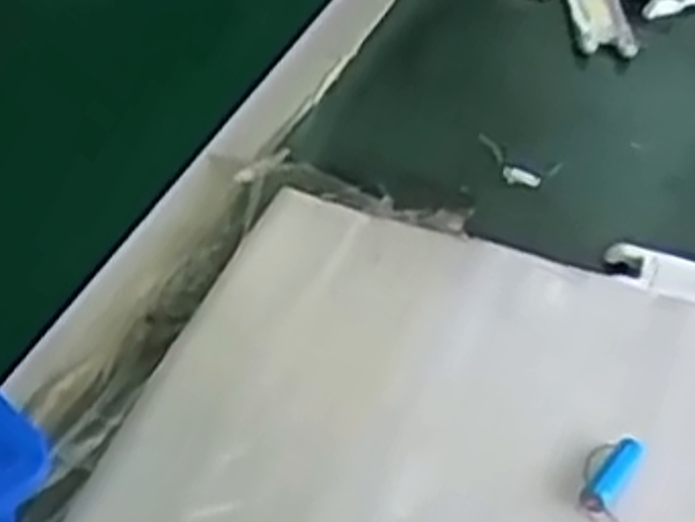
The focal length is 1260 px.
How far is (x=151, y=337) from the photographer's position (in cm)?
69.3

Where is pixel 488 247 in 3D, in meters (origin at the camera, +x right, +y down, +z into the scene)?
(0.083, -0.007, 0.772)

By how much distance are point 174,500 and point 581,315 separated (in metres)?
0.269

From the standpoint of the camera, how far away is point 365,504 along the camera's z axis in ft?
2.125

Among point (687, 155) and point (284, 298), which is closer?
point (284, 298)

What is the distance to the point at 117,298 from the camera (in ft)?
2.370

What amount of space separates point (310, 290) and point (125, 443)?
15.7 centimetres

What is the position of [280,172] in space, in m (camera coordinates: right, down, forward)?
(-0.043, -0.056, 0.801)

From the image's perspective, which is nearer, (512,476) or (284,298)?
(512,476)

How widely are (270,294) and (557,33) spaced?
13.78 inches

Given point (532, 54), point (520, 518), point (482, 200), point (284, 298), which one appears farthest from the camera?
point (532, 54)

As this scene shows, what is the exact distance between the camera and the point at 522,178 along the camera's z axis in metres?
0.850

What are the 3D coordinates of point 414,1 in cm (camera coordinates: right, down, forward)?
(4.9, -19.4, 97.0)

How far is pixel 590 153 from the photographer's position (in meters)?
0.886

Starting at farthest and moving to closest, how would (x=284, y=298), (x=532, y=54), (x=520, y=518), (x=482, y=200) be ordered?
1. (x=532, y=54)
2. (x=482, y=200)
3. (x=284, y=298)
4. (x=520, y=518)

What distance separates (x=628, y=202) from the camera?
85.3 centimetres

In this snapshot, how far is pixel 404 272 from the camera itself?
0.760 metres

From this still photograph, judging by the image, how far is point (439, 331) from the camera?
732mm

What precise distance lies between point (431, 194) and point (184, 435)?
27.0cm

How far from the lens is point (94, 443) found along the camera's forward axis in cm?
64.0

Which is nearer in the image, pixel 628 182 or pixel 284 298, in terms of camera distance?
pixel 284 298

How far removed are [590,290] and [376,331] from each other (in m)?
0.132

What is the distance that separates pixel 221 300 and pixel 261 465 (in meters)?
0.109
